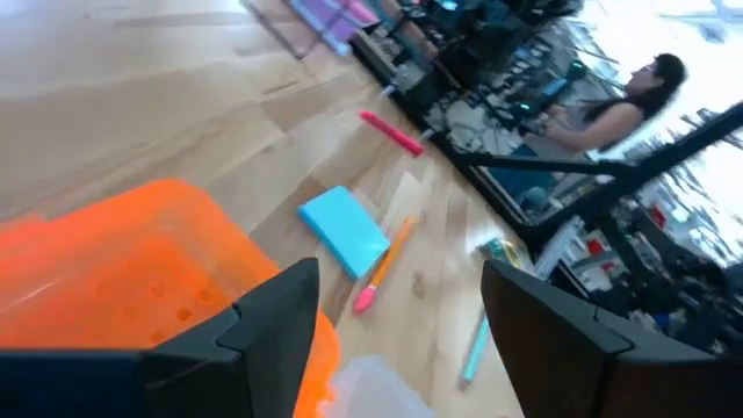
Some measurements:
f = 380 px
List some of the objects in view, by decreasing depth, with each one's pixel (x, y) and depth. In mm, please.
- red marker: [415, 148], 618 mm
- teal pen: [478, 346], 394 mm
- blue sticky note pad: [336, 216], 338 mm
- orange pencil: [366, 297], 302 mm
- orange plastic basket: [139, 268], 190 mm

